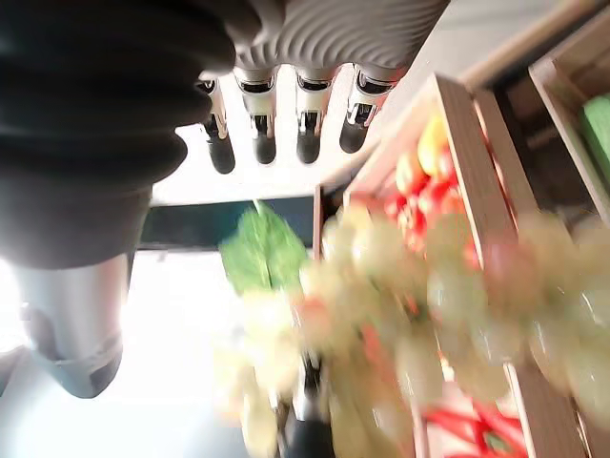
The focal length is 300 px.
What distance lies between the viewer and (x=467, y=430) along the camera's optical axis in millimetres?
476

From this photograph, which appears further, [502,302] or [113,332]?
[502,302]

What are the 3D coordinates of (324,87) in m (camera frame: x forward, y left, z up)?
(0.143, -0.016, 0.074)

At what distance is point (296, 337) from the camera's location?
0.123 m

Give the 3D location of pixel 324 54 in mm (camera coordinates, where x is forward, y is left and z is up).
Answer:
(85, -9, 53)

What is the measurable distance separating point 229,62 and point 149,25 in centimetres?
2.2

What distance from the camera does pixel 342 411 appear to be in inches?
4.02

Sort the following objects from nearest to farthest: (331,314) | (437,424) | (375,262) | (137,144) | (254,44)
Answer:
1. (137,144)
2. (254,44)
3. (375,262)
4. (331,314)
5. (437,424)

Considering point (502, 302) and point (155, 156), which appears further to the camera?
point (502, 302)

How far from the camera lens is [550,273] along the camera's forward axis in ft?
0.334

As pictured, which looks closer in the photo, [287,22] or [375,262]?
[287,22]

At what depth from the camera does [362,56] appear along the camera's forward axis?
8.8 cm

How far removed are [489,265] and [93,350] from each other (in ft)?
0.389

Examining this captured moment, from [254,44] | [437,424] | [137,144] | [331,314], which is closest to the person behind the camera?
[137,144]

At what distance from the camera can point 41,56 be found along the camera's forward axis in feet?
0.139

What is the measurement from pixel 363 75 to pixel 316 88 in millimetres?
32

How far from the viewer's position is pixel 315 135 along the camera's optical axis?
172 millimetres

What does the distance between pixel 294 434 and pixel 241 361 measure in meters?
0.042

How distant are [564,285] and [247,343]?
0.392ft

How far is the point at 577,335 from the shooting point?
4.11 inches

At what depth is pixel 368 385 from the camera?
0.122 metres

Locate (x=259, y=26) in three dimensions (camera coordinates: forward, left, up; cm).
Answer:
(6.8, 0.7, 4.8)
